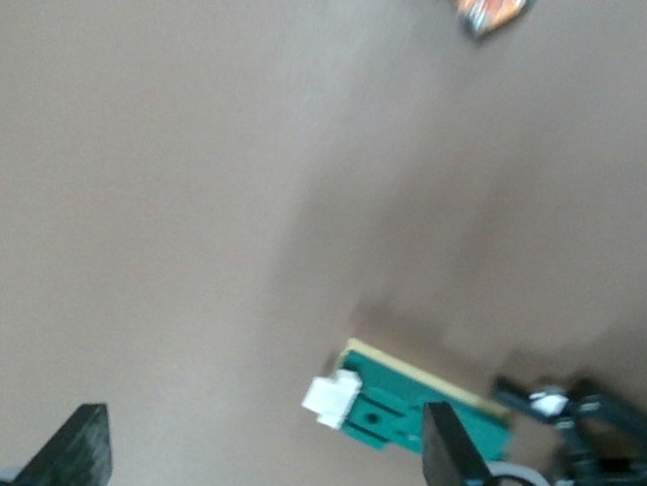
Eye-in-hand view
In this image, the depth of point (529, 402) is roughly 35 cm.
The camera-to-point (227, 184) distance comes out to 35 cm.
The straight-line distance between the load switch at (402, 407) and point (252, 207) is 16 cm.
